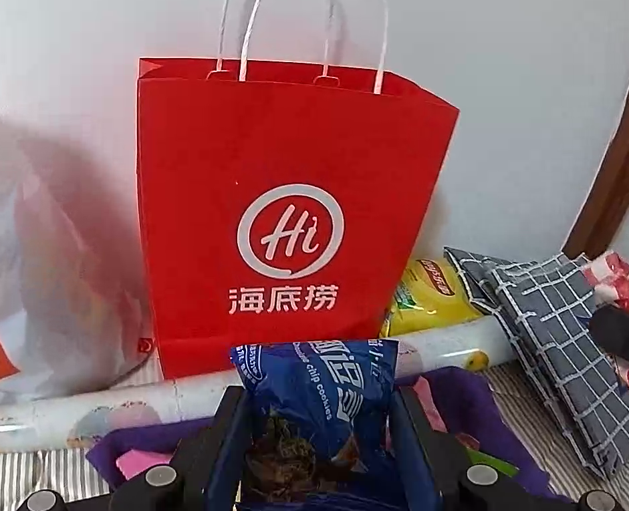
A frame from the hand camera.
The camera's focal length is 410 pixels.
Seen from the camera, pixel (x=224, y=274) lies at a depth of 12.6 in.
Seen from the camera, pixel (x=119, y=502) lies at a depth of 2.4 in.
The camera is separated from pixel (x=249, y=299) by 13.4 in.
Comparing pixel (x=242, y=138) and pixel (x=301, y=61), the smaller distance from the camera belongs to pixel (x=242, y=138).
